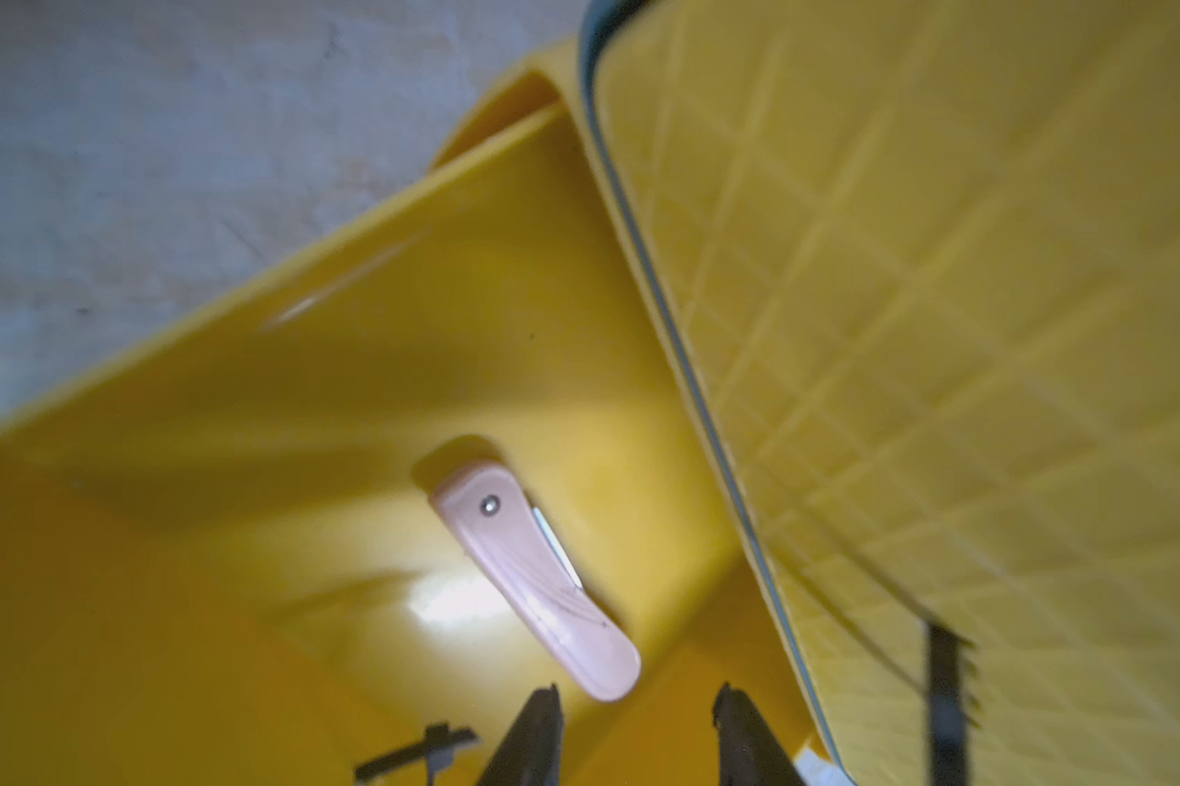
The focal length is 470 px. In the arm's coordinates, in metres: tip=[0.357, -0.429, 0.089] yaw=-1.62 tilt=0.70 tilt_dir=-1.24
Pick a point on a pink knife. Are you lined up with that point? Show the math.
Pink knife: pixel (535, 582)
Spot straight below the gripper: (515, 589)
Error right in the image ≈ 0.006 m
Error up in the image ≈ 0.000 m
Image right, in the arm's axes = (cos(yaw), sin(yaw)) = (cos(-1.62), sin(-1.62)) = (-0.049, -0.999)
Image up, in the arm's axes = (-sin(yaw), cos(yaw)) = (0.999, -0.049)
Move = error right * image right + error up * image up = 0.006 * (-0.049, -0.999) + 0.000 * (0.999, -0.049) = (0.000, -0.006) m
New position = tip + move = (0.357, -0.429) + (0.000, -0.006) = (0.357, -0.435) m
Length of the move = sqrt(0.000^2 + (-0.006)^2) = 0.006 m
Lined up (within 0.02 m)? 0.006 < 0.02, so yes
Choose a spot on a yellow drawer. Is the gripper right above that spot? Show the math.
Yellow drawer: pixel (233, 402)
Spot straight below the gripper: (515, 589)
Error right in the image ≈ -0.056 m
Error up in the image ≈ 0.055 m
Image right, in the arm's axes = (cos(yaw), sin(yaw)) = (cos(-1.62), sin(-1.62)) = (-0.049, -0.999)
Image up, in the arm's axes = (-sin(yaw), cos(yaw)) = (0.999, -0.049)
Move = error right * image right + error up * image up = -0.056 * (-0.049, -0.999) + 0.055 * (0.999, -0.049) = (0.058, 0.053) m
New position = tip + move = (0.357, -0.429) + (0.058, 0.053) = (0.415, -0.376) m
Length of the move = sqrt(0.058^2 + 0.053^2) = 0.079 m
Lined up (within 0.02 m)? 0.079 >= 0.02, so no
